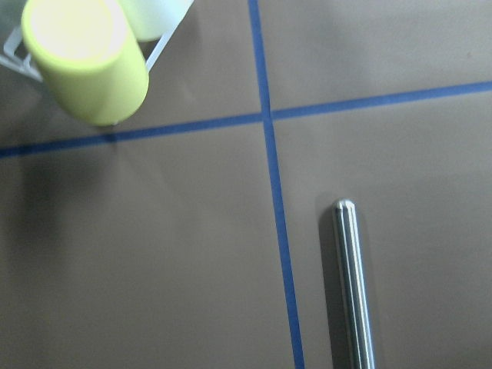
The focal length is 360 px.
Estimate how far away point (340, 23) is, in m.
0.353
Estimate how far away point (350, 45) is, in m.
0.353
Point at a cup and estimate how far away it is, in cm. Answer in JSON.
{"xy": [81, 42], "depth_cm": 21.7}
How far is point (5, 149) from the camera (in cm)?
36.1
